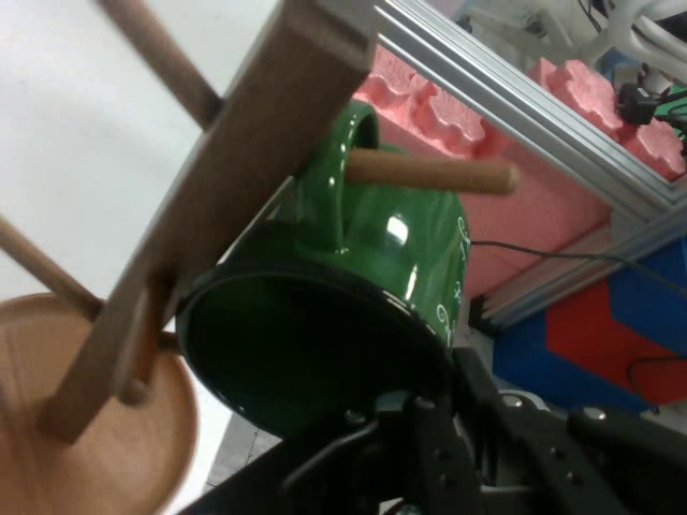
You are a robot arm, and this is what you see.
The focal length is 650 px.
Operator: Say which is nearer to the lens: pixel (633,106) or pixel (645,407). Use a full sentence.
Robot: In the depth comparison of pixel (633,106) and pixel (645,407), the closer one is pixel (633,106).
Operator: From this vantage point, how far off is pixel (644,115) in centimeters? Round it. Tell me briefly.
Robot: The camera's distance to pixel (644,115) comes out to 105 cm.
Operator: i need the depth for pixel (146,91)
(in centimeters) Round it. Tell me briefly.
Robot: Pixel (146,91) has a depth from the camera of 53 cm.
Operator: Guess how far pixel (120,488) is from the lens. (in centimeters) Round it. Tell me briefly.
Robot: The depth of pixel (120,488) is 37 cm.
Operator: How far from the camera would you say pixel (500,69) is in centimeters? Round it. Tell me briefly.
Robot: Looking through the camera, pixel (500,69) is about 95 cm away.
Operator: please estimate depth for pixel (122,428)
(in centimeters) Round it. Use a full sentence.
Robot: From where the picture was taken, pixel (122,428) is about 39 cm away.
